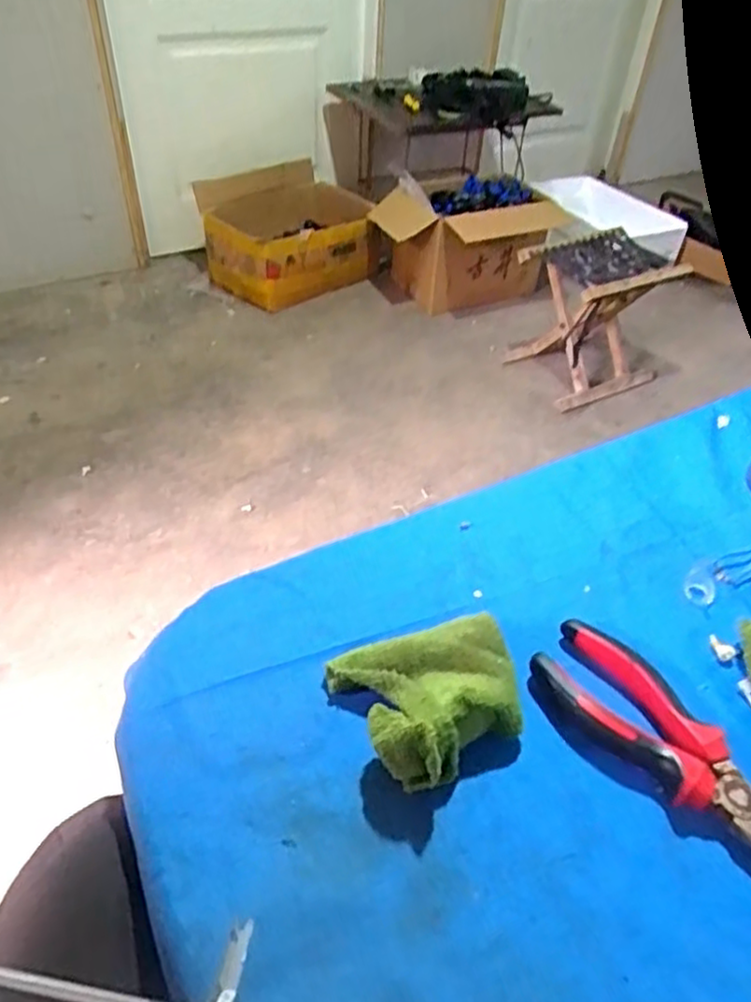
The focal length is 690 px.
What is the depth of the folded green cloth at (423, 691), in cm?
36.2
